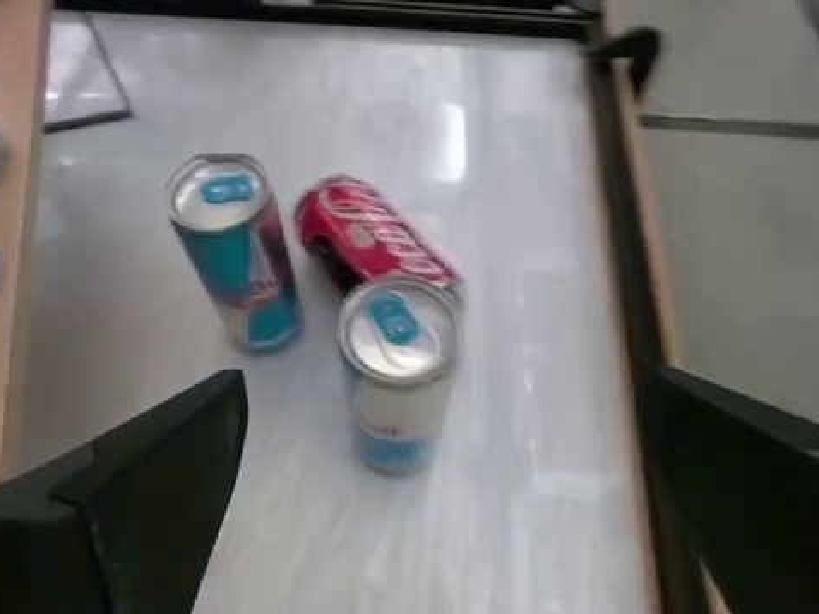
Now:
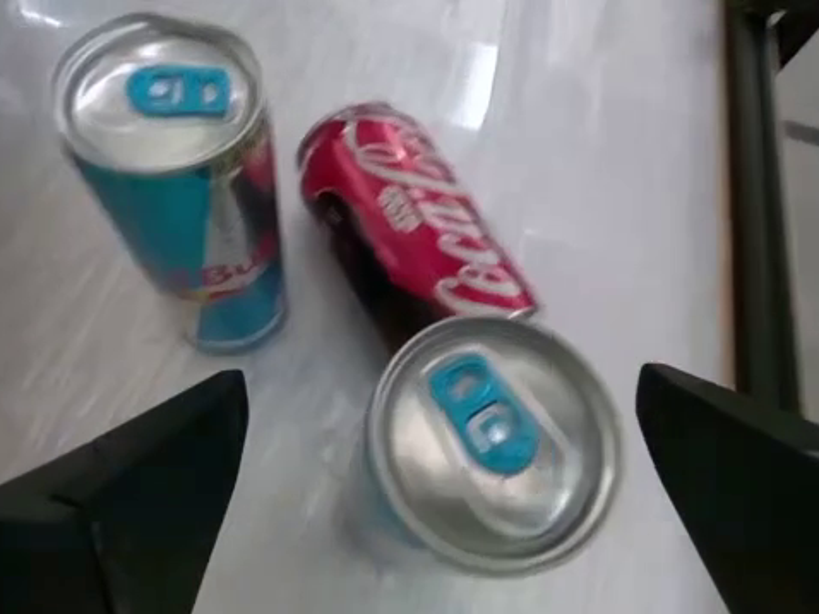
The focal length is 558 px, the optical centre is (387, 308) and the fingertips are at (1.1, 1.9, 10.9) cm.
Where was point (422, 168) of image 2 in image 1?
[372, 209]
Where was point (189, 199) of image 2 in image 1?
[237, 243]
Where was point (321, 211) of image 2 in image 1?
[313, 248]
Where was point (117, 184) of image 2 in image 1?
[197, 238]
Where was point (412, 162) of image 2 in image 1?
[365, 206]
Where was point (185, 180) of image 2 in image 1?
[235, 232]
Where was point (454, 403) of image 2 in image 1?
[381, 317]
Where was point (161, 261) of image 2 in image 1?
[223, 283]
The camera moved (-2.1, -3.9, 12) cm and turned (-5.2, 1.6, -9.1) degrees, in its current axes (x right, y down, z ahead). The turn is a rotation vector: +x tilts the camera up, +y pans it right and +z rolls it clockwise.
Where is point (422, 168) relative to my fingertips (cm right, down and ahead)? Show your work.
Match in image 1: (372, 209)
Lens distortion: small
Without the rotation = (372, 209) rotated by (5.2, -1.6, 9.1) degrees = (376, 153)
Disparity in x = 376 − 422 = -46 px
Pixels from centre = 376 − 387 = -11 px
Depth = (focal length × move right − pixels from centre × move ahead) ÷ disparity = (558 × (-2.1) − (-11) × 12) ÷ (-46) = (-1171.8 − (-132)) ÷ (-46) = -1039.8 ÷ (-46) = 22.6 cm
Right of the camera = (x − centre x) × depth ÷ focal length = (422 − 387) × 22.6 ÷ 558 = 1.4 cm
Down from the camera = (y − centre y) × depth ÷ focal length = (168 − 308) × 22.6 ÷ 558 = -5.7 cm
Offset = (right, down, depth) − fingertips = (1.4, -5.7, 22.6) − (1.1, 1.9, 10.9) = (0.3, -7.6, 11.7) cm
Between the fingers? no
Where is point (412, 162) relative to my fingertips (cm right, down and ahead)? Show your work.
Match in image 1: (365, 206)
Lens distortion: small
Without the rotation = (365, 206) rotated by (5.2, -1.6, 9.1) degrees = (370, 149)
Disparity in x = 370 − 412 = -42 px
Pixels from centre = 370 − 387 = -17 px
Depth = (focal length × move right − pixels from centre × move ahead) ÷ disparity = (558 × (-2.1) − (-17) × 12) ÷ (-42) = (-1171.8 − (-204)) ÷ (-42) = -967.8 ÷ (-42) = 23.0 cm
Right of the camera = (x − centre x) × depth ÷ focal length = (412 − 387) × 23.0 ÷ 558 = 1.0 cm
Down from the camera = (y − centre y) × depth ÷ focal length = (162 − 308) × 23.0 ÷ 558 = -6.0 cm
Offset = (right, down, depth) − fingertips = (1.0, -6.0, 23.0) − (1.1, 1.9, 10.9) = (-0.1, -7.9, 12.1) cm
Between the fingers? no
